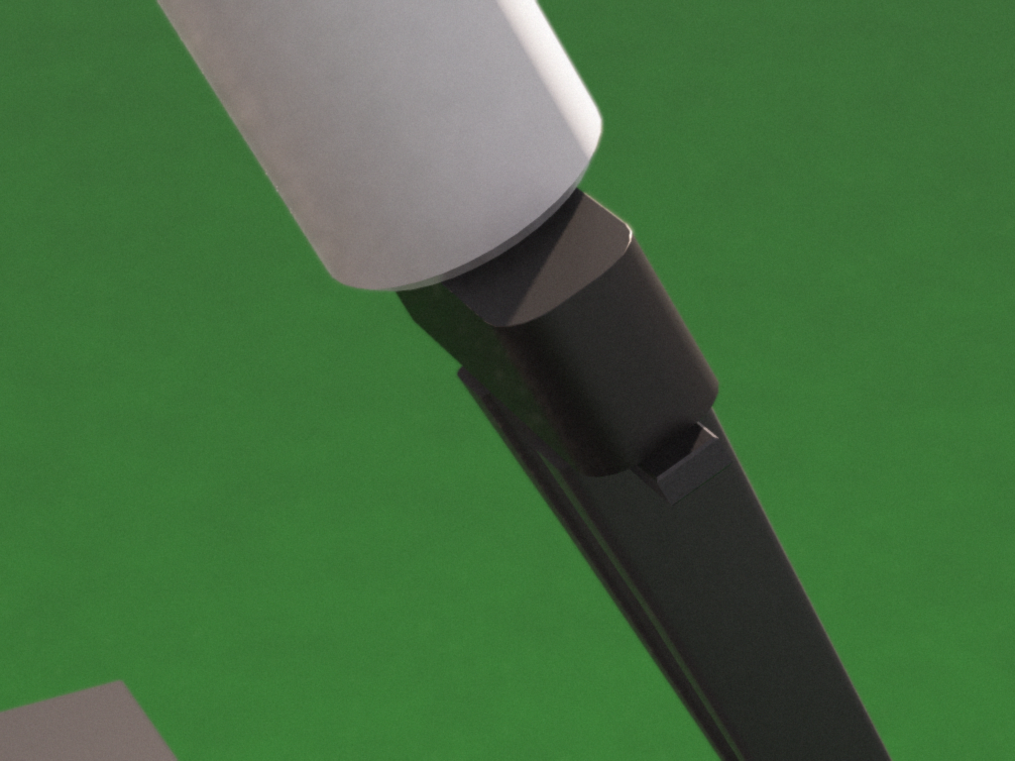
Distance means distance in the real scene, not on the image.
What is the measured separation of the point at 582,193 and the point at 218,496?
2166mm

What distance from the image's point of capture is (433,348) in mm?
2944

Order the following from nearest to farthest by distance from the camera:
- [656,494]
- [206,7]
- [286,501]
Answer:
[206,7]
[656,494]
[286,501]

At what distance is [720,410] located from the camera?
287.3 centimetres

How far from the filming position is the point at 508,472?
279.2 centimetres

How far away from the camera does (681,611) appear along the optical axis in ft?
2.085

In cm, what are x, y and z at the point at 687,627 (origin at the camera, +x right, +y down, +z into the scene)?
(3.1, 4.2, 63.8)

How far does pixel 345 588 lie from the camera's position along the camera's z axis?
265.8 cm

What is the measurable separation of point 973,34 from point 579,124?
2884 millimetres

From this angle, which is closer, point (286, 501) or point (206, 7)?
point (206, 7)

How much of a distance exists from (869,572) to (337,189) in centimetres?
212.0

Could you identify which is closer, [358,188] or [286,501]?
[358,188]

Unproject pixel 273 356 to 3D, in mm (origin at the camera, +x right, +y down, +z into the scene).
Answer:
(-183, -19, 2929)

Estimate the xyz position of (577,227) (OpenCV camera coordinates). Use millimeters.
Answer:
(11, -24, 596)

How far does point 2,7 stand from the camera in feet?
11.330

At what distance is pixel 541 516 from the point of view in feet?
8.995

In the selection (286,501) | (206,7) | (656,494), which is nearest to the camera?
(206,7)

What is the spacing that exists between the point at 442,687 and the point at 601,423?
6.498 ft

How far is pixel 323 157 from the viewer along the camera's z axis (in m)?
0.590

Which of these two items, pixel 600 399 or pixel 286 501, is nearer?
pixel 600 399

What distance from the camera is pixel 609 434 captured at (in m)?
0.590

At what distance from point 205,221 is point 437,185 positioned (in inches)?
99.82

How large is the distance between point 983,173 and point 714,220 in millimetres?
252
